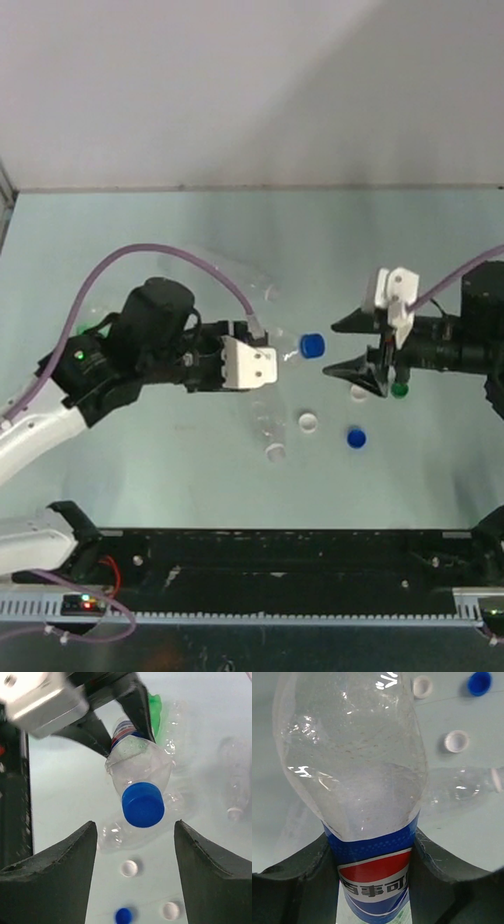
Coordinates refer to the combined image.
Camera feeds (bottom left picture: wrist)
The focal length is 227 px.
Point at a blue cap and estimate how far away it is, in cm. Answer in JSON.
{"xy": [142, 804], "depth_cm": 15.6}
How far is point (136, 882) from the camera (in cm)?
42.7
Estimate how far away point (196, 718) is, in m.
0.636
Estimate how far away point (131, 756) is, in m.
0.195
